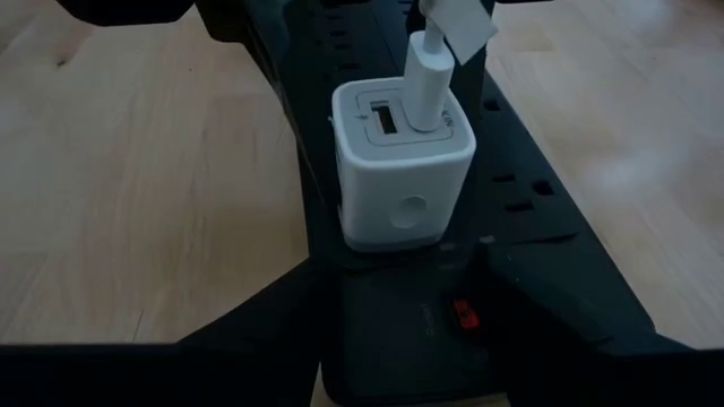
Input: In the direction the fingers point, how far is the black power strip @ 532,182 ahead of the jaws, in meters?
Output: 0.028 meters.
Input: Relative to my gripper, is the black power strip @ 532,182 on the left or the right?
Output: Right.
